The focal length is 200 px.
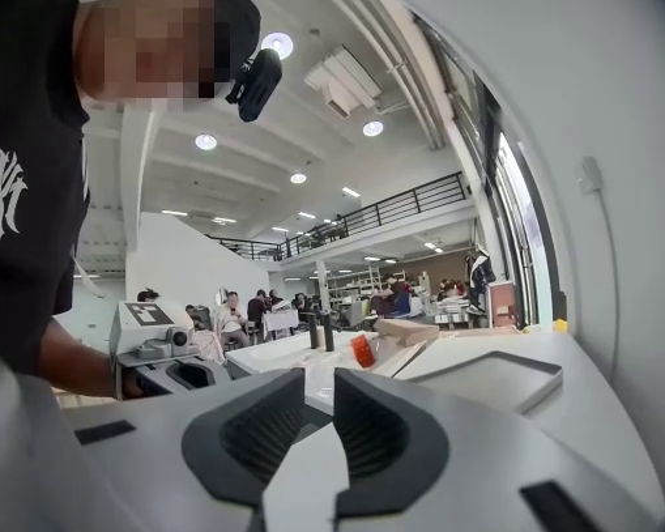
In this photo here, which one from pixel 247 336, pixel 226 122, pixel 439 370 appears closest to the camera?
pixel 439 370

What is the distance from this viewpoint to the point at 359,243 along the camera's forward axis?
19.705 feet

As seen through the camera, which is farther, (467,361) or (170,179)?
(170,179)

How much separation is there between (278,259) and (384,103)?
6.18 metres

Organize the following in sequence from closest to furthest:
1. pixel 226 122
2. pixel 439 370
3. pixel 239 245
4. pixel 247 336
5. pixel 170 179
pixel 439 370 → pixel 247 336 → pixel 226 122 → pixel 170 179 → pixel 239 245

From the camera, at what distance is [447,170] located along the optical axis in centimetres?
479.5

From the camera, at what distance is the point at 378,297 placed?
13.945 ft

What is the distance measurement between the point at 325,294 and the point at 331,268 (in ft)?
3.29

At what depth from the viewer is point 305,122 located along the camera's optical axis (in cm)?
454.4

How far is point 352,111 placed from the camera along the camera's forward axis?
14.370 ft

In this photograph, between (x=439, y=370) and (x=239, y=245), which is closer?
(x=439, y=370)

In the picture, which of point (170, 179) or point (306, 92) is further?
point (170, 179)

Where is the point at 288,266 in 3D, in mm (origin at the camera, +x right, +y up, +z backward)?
(-1680, 2, -7295)

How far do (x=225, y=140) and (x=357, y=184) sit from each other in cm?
403.6

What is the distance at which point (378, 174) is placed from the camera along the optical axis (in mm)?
5750

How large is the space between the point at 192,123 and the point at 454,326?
7.46 metres

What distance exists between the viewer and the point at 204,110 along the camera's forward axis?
10.875 ft

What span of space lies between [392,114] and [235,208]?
21.015ft

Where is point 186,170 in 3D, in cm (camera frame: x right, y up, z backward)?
(-443.6, 299.6, -475.6)

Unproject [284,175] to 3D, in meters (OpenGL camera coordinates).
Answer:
(-1.651, 3.177, -6.397)

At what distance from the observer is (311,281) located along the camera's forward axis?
739.0 cm

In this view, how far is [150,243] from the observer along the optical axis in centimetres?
345.4

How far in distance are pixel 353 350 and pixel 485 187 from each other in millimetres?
4052
